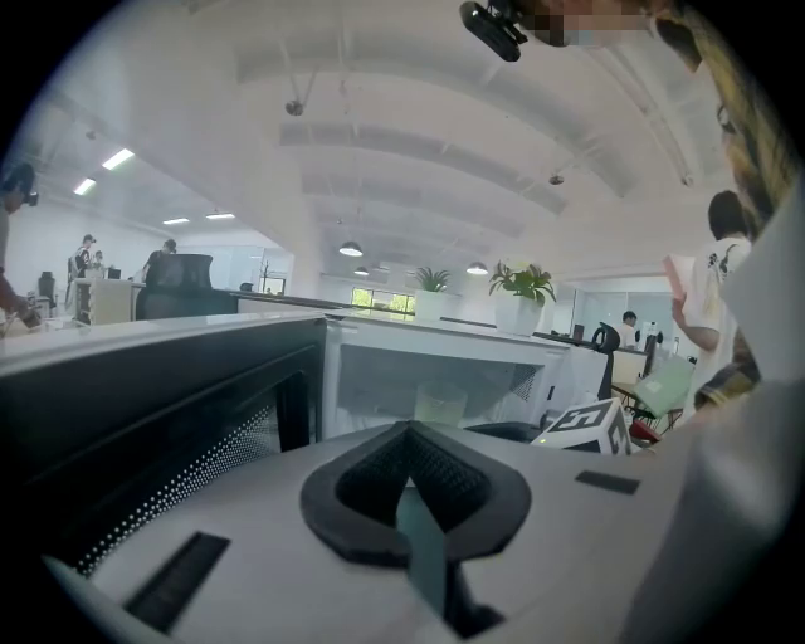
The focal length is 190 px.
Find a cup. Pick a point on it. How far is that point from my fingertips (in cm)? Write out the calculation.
Where the fingertips would meet: at (418, 411), depth: about 11.0 cm
Cup: at (440, 404), depth: about 24.5 cm
Forward = object depth - fingertip depth = 24.5 - 11.0 = 13.5 cm
Right of the fingertips: about 4.0 cm
Down from the fingertips: about 5.6 cm
Total distance = sqrt(forward^2 + right^2 + down^2) = sqrt(13.5^2 + 4.0^2 + 5.6^2) = 15.2 cm
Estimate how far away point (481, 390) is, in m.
0.383
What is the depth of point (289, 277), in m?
4.164
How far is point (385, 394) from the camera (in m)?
0.470
